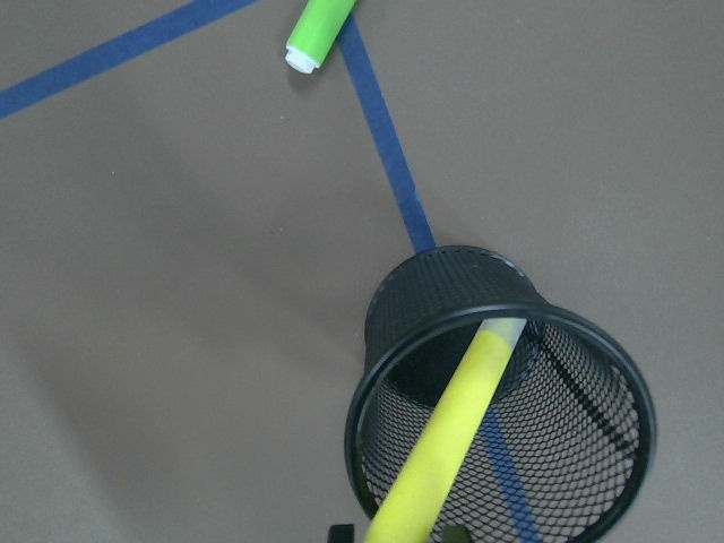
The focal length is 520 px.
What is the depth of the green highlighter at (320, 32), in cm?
20.0
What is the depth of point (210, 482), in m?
0.269
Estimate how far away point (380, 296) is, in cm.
23.2
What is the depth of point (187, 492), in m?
0.271
